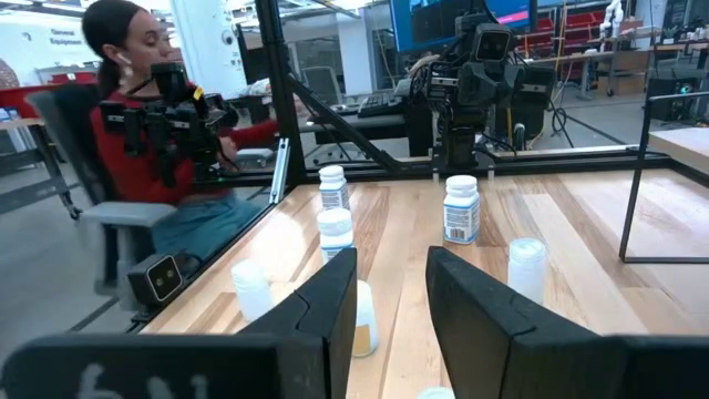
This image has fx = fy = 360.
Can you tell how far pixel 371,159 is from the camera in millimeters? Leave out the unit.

791

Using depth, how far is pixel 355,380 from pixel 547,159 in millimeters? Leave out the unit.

653

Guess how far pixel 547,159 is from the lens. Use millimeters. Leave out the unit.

753

